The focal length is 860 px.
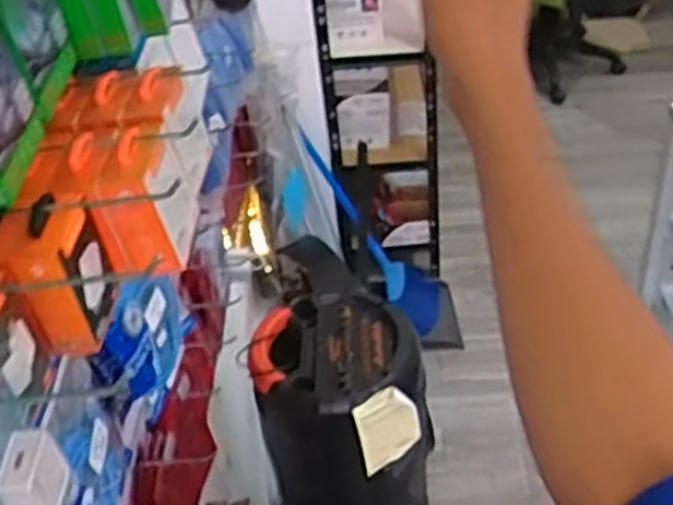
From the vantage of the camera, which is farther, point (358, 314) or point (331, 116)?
point (331, 116)

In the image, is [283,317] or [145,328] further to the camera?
[283,317]

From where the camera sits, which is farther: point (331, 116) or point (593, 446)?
point (331, 116)

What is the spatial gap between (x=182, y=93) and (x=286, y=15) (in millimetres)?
1276

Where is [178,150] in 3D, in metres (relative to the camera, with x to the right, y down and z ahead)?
(-0.137, -0.089, 0.769)

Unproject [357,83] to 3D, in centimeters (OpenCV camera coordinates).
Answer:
(5.7, -44.7, 228.0)

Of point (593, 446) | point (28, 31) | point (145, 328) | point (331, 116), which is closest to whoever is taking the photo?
point (593, 446)

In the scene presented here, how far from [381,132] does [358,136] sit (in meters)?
0.064

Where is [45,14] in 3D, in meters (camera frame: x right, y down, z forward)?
(-0.224, -0.184, 0.687)

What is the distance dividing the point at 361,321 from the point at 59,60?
810mm

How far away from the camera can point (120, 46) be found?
29.18 inches

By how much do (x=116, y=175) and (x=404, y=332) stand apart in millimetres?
813

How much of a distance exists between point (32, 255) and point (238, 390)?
115.5 centimetres

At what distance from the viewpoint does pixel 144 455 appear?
1097 millimetres

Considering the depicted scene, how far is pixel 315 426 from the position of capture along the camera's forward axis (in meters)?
1.364

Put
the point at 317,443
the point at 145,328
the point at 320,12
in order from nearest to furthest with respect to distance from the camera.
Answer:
the point at 145,328 → the point at 317,443 → the point at 320,12

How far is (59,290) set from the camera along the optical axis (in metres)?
0.647

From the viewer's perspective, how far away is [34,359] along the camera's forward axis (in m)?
0.649

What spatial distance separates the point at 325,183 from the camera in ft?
7.426

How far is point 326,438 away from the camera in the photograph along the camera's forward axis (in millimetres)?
1380

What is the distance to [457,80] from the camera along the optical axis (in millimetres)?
484

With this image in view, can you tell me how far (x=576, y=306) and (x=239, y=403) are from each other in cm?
134.9

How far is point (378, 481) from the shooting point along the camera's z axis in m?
1.449
